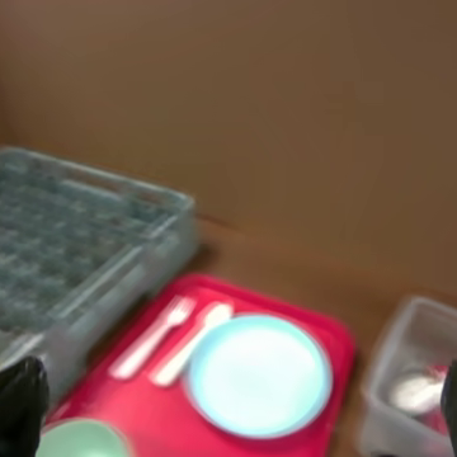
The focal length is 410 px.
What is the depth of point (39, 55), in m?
0.834
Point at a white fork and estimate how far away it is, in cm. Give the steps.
Pixel: (174, 316)
Edges: (115, 377), (189, 299)
Span in the image = √((189 − 115)² + (377 − 299)²) = 108 px
Real span ≈ 15.9 cm
Depth = focal length × real span ÷ span in the image = 410 × 15.9 ÷ 108 = 60.4 cm
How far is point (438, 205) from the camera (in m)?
0.611
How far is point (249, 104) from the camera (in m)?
0.671
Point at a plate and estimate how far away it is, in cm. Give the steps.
Pixel: (258, 375)
Edges: (192, 360), (329, 394)
Span in the image = √((329 − 192)² + (394 − 360)²) = 141 px
Real span ≈ 18.2 cm
Depth = focal length × real span ÷ span in the image = 410 × 18.2 ÷ 141 = 52.9 cm
